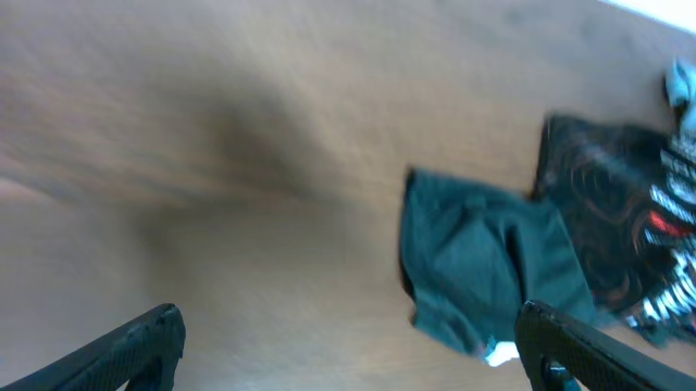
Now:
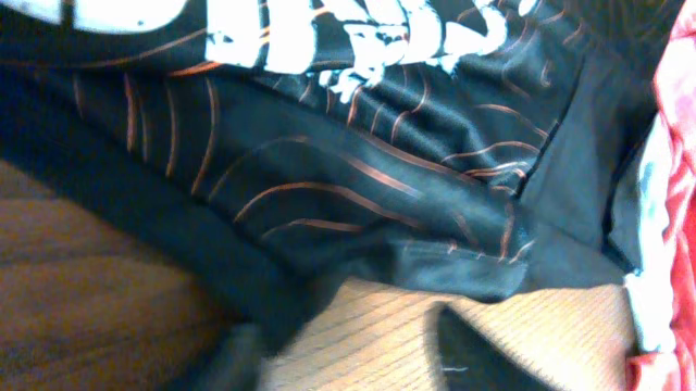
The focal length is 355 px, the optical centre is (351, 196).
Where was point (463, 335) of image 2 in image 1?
on the gripper
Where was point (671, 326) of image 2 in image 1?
out of view
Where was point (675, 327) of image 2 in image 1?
out of view
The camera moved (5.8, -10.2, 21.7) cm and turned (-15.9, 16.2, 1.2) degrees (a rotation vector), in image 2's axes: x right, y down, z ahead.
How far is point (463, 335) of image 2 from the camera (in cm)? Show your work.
Same point in image 1: it moves with the camera, so can't triangulate
Estimated depth ≈ 7.5 cm
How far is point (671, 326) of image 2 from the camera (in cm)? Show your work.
Same point in image 1: out of view, so can't triangulate
Estimated depth ≈ 31.2 cm
